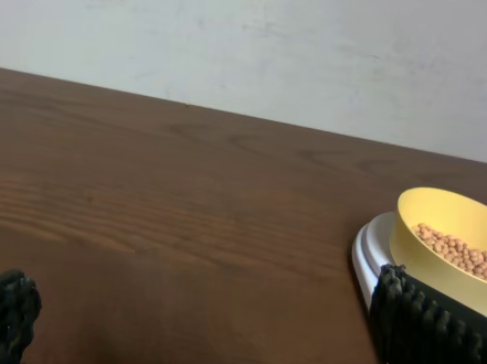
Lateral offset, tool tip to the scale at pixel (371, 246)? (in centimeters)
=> right by 15.1 cm
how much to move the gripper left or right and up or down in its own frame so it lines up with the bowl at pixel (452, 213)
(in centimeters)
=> right by 23.7 cm, down by 12.1 cm
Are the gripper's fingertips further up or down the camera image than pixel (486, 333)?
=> up
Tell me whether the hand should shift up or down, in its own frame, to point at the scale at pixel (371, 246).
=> down
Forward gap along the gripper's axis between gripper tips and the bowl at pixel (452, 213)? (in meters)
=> ~0.221 m
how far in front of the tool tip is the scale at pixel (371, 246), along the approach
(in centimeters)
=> ~19.5 cm
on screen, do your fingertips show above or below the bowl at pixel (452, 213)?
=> below
